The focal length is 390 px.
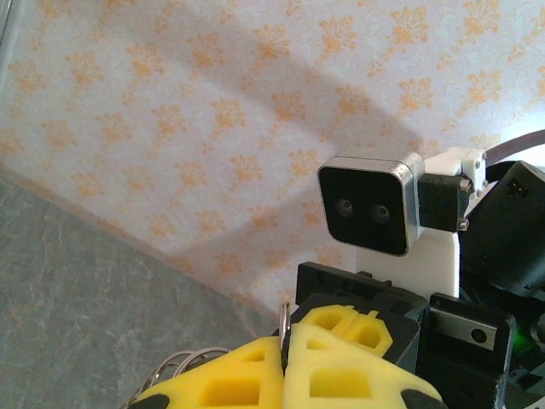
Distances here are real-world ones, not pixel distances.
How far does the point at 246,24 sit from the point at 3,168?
484mm

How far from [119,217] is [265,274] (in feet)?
0.943

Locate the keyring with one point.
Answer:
[284,324]

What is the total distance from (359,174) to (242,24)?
0.445 meters

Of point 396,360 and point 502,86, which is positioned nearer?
point 396,360

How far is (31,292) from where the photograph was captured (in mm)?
507

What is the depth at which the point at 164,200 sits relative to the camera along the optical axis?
0.675 metres

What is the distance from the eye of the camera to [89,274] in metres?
0.577

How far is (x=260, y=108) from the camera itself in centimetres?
58.3

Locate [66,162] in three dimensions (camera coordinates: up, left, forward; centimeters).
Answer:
(7.1, 34.9, 65.6)

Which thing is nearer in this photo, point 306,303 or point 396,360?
point 396,360

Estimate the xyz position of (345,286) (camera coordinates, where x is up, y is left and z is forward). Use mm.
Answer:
(-41, -36, 190)

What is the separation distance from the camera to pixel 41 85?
1.951ft

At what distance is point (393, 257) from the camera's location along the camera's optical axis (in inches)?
7.33

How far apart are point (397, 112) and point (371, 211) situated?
1.474 ft

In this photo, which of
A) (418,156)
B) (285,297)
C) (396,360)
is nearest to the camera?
(396,360)

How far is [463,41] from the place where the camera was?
0.513 metres

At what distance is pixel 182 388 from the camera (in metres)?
0.066
